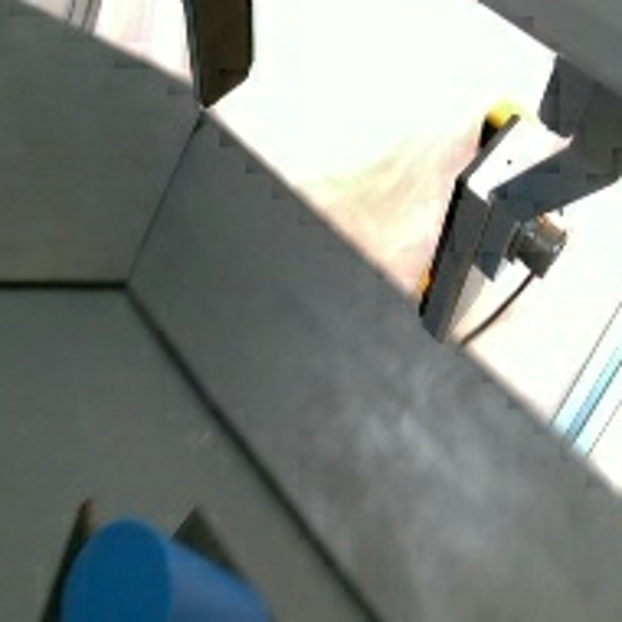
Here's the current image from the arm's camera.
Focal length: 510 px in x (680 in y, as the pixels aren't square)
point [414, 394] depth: 488 mm
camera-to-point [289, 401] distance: 486 mm
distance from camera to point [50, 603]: 251 mm
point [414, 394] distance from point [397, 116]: 269 mm
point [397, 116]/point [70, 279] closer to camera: point [70, 279]
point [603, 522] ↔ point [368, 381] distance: 212 mm
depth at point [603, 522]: 436 mm
